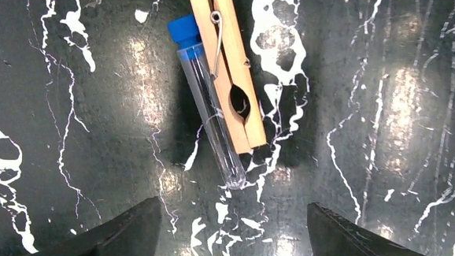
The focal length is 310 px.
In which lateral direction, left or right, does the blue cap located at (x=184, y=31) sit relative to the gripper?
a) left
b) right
a) left
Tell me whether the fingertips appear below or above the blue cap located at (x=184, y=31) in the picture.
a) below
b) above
a) below
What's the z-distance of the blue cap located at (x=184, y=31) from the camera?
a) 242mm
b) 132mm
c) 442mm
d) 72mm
b) 132mm
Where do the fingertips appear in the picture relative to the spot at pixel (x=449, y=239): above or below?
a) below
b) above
b) above
